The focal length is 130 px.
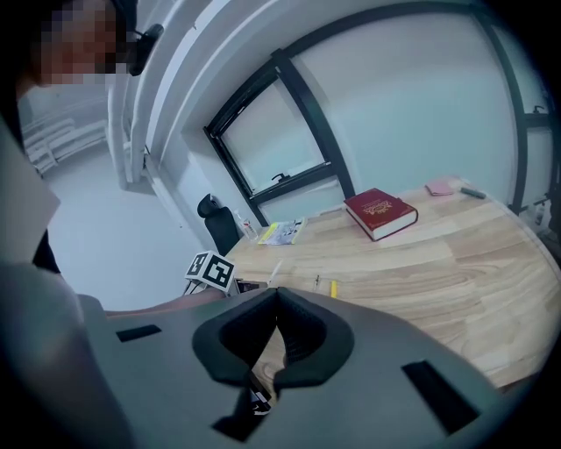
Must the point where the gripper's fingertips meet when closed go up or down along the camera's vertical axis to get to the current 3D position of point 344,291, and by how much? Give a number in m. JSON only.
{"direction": "down", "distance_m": 0.124}

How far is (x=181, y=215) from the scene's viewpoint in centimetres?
133.7

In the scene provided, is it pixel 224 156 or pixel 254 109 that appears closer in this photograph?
pixel 254 109

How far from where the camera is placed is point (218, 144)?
1.13 metres

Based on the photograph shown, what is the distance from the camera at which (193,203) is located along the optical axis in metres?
1.38

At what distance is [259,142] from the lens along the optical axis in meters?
1.02

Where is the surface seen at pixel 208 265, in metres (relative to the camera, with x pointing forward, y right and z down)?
(0.231, -0.134, 0.085)

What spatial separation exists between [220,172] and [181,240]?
1.09m

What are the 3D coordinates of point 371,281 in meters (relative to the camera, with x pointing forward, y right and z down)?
(0.269, 0.231, 0.148)

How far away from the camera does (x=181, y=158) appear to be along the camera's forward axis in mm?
1053

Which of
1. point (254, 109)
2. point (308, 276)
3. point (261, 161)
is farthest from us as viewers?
point (261, 161)

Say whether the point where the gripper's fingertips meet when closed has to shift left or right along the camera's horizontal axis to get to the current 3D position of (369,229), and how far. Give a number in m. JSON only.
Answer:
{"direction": "right", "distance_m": 0.292}

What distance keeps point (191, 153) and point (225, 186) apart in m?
0.43

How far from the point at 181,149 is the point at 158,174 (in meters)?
0.53

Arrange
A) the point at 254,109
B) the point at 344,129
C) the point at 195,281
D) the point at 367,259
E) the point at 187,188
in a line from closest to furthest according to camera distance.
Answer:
the point at 195,281
the point at 367,259
the point at 344,129
the point at 254,109
the point at 187,188

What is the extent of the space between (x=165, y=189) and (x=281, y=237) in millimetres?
1465

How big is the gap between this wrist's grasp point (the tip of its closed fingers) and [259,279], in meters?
0.44

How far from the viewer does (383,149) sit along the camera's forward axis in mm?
668

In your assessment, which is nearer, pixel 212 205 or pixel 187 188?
pixel 212 205

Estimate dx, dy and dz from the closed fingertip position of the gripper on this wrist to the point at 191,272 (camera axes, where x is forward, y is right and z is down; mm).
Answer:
(125, -168, 51)

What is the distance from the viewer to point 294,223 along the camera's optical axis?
74.3 centimetres

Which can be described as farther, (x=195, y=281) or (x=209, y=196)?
(x=209, y=196)

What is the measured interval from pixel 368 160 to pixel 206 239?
71.28 inches

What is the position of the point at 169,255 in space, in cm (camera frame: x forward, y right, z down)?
(136.9, -136.3, 43.6)

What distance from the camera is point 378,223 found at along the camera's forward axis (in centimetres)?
34.9

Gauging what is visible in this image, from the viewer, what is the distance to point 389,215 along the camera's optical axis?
0.35 meters

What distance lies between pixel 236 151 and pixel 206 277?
4.098ft
